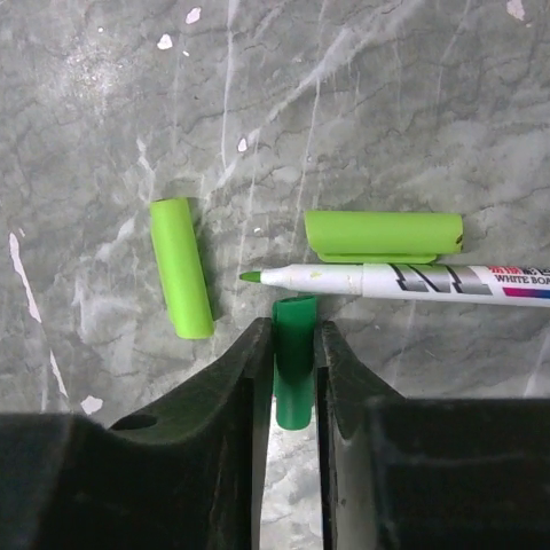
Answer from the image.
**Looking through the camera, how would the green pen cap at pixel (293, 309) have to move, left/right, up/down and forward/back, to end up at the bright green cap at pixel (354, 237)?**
Right by 1.7cm / up by 2.0cm / back by 0.8cm

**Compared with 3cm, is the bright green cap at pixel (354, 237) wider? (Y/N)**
N

